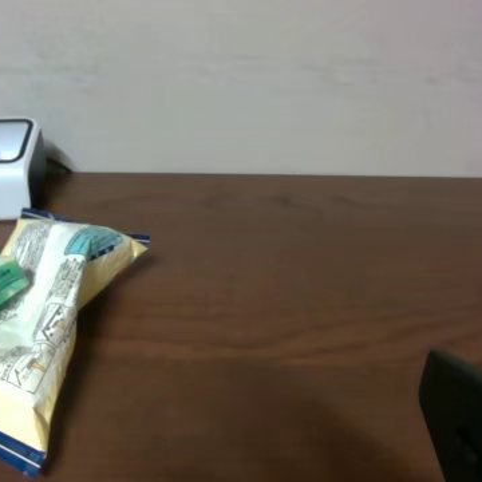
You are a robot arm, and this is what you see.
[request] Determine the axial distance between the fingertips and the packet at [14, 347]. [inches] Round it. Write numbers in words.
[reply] Six inches.
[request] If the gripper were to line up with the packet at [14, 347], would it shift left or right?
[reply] Left.
